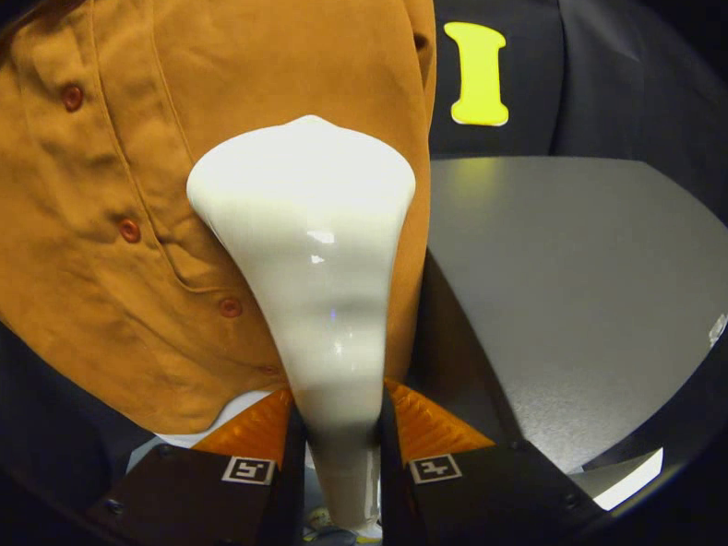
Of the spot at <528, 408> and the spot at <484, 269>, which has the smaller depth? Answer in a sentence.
Between the spot at <528, 408> and the spot at <484, 269>, the one closer to the camera is the spot at <528, 408>.
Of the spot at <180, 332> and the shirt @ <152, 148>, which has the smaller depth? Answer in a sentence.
Between the spot at <180, 332> and the shirt @ <152, 148>, the one closer to the camera is the shirt @ <152, 148>.
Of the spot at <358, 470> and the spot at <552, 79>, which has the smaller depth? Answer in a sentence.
Between the spot at <358, 470> and the spot at <552, 79>, the one closer to the camera is the spot at <358, 470>.
